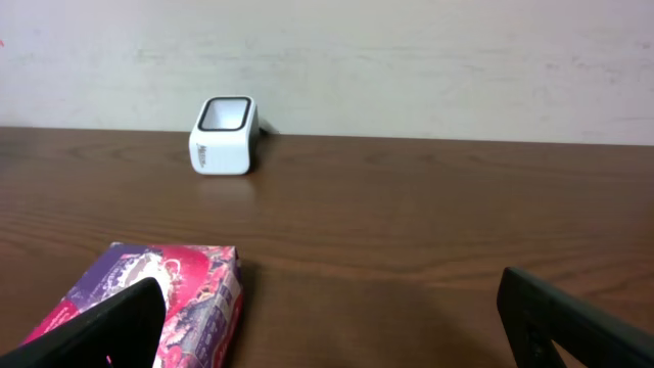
(1) you're the gripper. is the package less than 23 centimeters from your fingertips? True or false?
Solution: true
